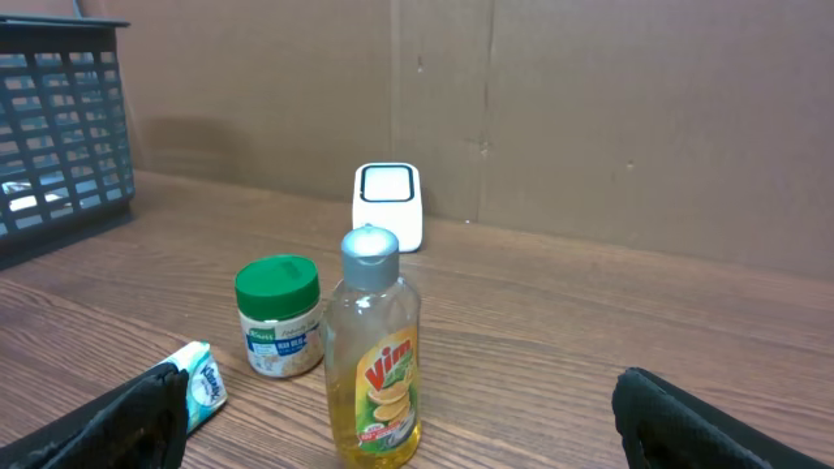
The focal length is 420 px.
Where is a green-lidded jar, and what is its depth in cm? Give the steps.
Location: (276, 282)
Edges: (273, 257), (290, 375)
Size in pixels = √((290 - 273)² + (375 - 257)²) = 119 px
True size ≈ 10.0 cm
Depth = focal length · true size / size in pixels = 420 · 10.0 / 119 = 35.3 cm
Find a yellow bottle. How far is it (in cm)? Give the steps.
Location: (372, 314)
Edges: (325, 347), (417, 346)
Size in pixels = √((417 - 325)² + (347 - 346)²) = 92 px
True size ≈ 5.3 cm
Depth = focal length · true size / size in pixels = 420 · 5.3 / 92 = 24.2 cm
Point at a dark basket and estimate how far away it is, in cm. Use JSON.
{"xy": [65, 149], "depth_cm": 53.3}
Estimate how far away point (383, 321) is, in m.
0.23
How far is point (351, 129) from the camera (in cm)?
68.6
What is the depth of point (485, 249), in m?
0.57
